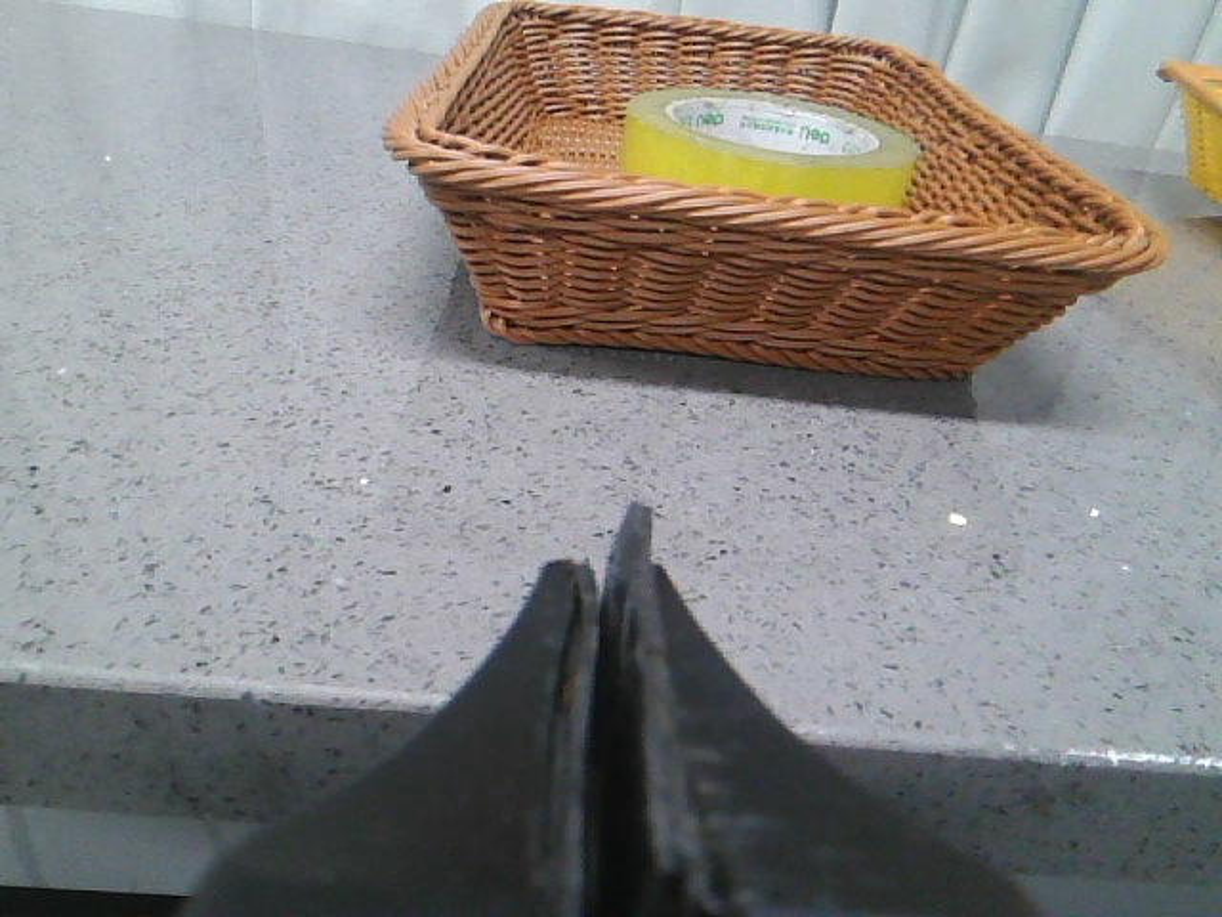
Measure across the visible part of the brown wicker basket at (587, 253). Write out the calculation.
Real size ≈ 22.9 cm
Opposite edges: (399, 159), (1157, 230)
Apparent size = sqrt((1157 - 399)^2 + (230 - 159)^2) = 761 px
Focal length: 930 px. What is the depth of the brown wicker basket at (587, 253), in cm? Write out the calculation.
Depth = focal length * real size / apparent size = 930 * 22.9 / 761 = 28.0 cm
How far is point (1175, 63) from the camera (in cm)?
59.8
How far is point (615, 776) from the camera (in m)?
0.08
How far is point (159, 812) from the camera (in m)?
0.19
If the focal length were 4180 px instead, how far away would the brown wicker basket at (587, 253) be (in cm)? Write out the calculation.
Depth = focal length * real size / apparent size = 4180 * 22.9 / 761 = 125.8 cm
